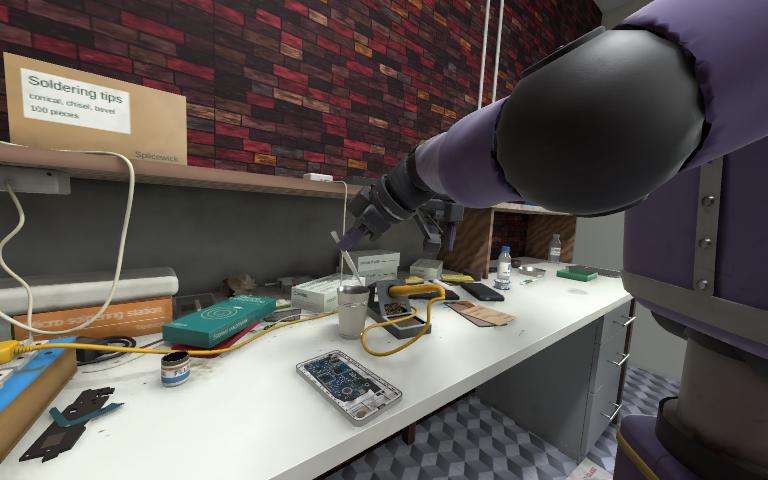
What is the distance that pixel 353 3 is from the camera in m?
0.898

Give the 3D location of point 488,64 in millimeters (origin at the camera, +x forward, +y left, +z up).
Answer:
(1346, -502, 843)

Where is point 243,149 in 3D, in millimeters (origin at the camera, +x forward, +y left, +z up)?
(756, 379, 244)

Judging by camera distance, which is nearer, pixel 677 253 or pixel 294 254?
pixel 677 253

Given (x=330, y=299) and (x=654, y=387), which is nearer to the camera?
(x=330, y=299)

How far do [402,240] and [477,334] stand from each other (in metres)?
0.596

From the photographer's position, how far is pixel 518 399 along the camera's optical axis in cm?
136.7

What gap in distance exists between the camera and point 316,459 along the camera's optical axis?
26.9 centimetres

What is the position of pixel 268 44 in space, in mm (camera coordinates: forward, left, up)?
(764, 315, 533)

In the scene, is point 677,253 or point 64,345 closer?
point 677,253

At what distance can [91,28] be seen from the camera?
567 millimetres

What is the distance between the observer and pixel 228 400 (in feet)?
1.103

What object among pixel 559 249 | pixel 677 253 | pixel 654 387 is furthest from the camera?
pixel 654 387

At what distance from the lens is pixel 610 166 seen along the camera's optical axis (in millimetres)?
112

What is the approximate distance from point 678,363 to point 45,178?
2904 mm

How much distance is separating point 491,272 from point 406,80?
835 millimetres

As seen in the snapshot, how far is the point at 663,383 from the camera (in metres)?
1.789

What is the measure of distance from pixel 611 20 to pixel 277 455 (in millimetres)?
3093

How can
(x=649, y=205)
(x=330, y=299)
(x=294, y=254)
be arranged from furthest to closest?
(x=294, y=254) → (x=330, y=299) → (x=649, y=205)

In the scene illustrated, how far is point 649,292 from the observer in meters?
0.305

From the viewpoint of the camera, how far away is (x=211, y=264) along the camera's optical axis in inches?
28.60

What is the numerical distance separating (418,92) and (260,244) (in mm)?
826

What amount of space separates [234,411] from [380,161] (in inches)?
34.42
